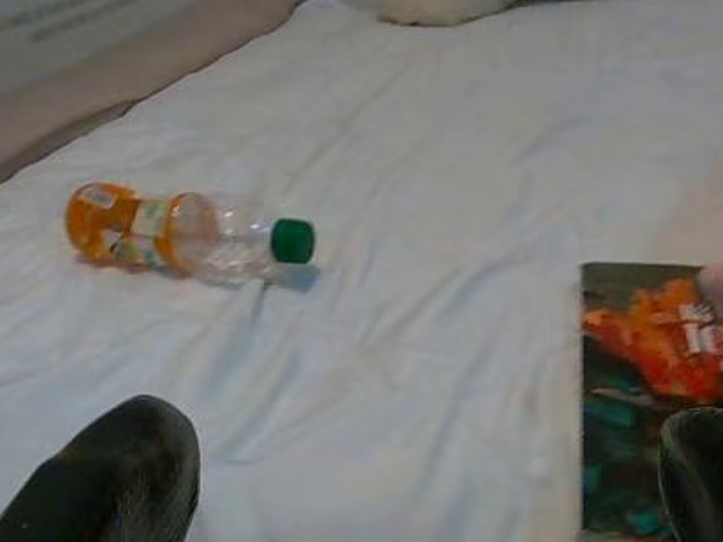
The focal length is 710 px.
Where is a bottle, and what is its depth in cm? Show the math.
Position in the image: (210, 236)
Opposite edges: (185, 275), (193, 192)
Size in the image = √((193 − 185)² + (275 − 192)²) = 83 px
True size ≈ 5.8 cm
Distance = focal length × true size ÷ size in the image = 710 × 5.8 ÷ 83 = 49.6 cm
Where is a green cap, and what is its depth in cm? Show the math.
Position in the image: (292, 236)
Opposite edges: (292, 219), (292, 263)
Size in the image = 263 − 219 = 44 px
True size ≈ 2.9 cm
Distance = focal length × true size ÷ size in the image = 710 × 2.9 ÷ 44 = 46.8 cm
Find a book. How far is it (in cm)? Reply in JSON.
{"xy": [664, 356], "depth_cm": 36.0}
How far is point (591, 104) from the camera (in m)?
0.704
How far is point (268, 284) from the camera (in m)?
0.481
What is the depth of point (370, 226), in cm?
53.5
